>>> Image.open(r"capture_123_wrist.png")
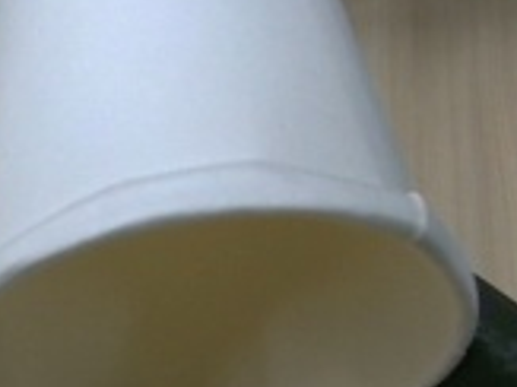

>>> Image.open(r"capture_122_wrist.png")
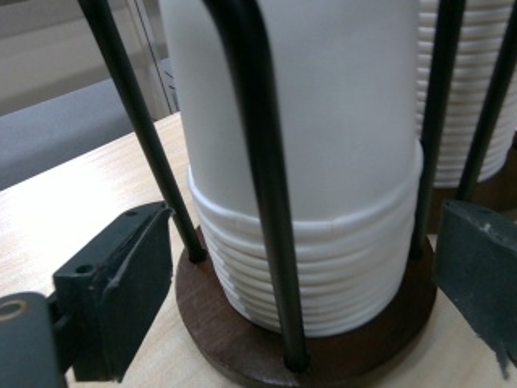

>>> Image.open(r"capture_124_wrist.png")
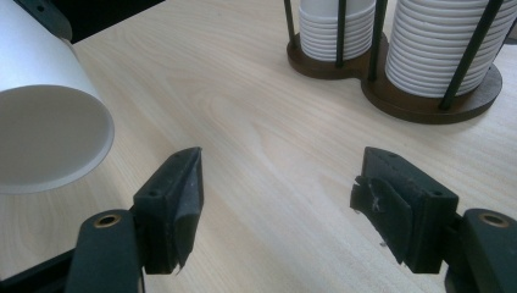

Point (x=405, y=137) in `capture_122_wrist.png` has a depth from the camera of 75 millimetres.
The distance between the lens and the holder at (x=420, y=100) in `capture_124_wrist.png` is 212 millimetres.
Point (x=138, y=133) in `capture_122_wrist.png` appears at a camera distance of 117 millimetres.
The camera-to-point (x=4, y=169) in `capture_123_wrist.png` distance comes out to 67 millimetres.
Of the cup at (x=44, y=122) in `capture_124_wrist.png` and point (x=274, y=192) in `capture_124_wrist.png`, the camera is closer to the cup at (x=44, y=122) in `capture_124_wrist.png`.
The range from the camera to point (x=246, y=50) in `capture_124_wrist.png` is 341 millimetres.
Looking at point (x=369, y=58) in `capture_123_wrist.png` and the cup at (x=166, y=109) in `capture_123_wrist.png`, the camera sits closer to the cup at (x=166, y=109) in `capture_123_wrist.png`.
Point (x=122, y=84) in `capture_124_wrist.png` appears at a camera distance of 346 millimetres.
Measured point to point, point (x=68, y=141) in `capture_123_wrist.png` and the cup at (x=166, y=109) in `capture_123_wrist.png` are 10 millimetres apart.
